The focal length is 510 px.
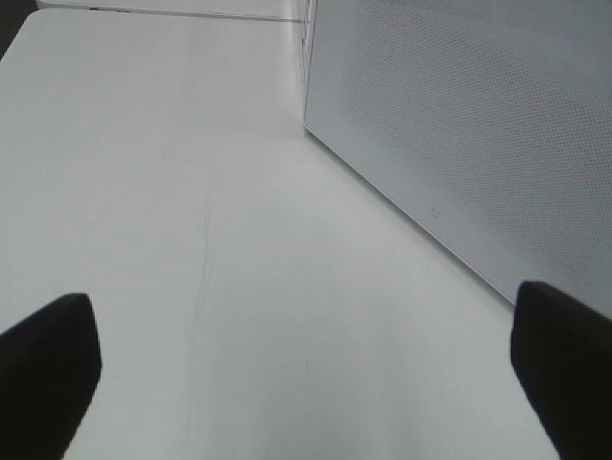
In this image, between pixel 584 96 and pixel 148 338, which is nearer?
pixel 584 96

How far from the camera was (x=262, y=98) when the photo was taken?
1.874ft

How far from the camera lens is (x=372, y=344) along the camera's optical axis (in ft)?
1.282

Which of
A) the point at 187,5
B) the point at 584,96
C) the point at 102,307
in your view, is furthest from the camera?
the point at 187,5

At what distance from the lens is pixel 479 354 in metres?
0.390

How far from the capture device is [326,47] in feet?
1.456

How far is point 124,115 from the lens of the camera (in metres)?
0.540

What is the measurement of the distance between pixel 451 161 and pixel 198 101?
11.71 inches

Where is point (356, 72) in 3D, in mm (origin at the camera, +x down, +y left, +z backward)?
(-134, -43, -432)

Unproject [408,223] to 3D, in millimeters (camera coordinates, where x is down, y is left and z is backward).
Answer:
(-6, -93, -467)

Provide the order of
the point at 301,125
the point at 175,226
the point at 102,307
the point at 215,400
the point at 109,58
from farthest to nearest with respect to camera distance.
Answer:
the point at 109,58
the point at 301,125
the point at 175,226
the point at 102,307
the point at 215,400

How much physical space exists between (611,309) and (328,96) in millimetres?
286

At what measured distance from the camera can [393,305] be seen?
0.412 meters

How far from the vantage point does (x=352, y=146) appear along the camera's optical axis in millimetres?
489

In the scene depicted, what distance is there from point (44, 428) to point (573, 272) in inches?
13.54

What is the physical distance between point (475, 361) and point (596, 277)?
0.338 feet

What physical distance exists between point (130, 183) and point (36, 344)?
404 millimetres

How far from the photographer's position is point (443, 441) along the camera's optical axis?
0.350 metres

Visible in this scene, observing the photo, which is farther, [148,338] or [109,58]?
[109,58]

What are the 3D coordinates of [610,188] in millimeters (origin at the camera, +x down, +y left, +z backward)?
(-25, -180, -305)

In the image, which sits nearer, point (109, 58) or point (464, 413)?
point (464, 413)

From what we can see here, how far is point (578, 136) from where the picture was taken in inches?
12.04

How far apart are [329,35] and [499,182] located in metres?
0.189
